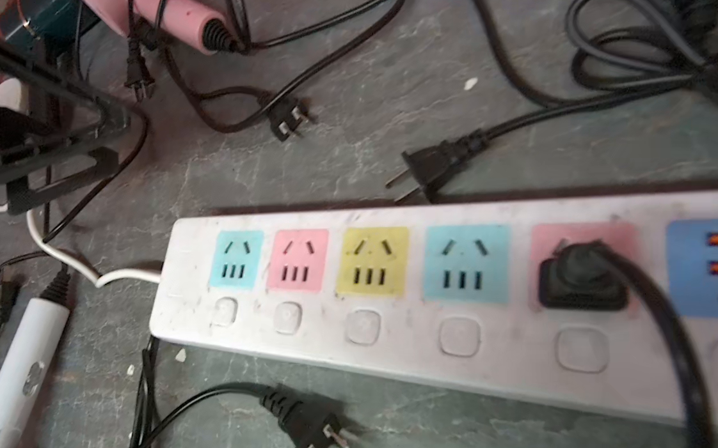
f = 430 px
[INFO] measured depth of the surface at (686, 0) (inches): 9.4
[INFO] the surface at (179, 158) or the surface at (596, 255) farther away: surface at (179, 158)
[INFO] the surface at (256, 329) distance from lens (inches): 9.0
[INFO] farthest of the surface at (371, 371) and the surface at (358, 5): surface at (358, 5)
[INFO] direct distance the surface at (371, 371)–the surface at (256, 329) (inches): 2.6
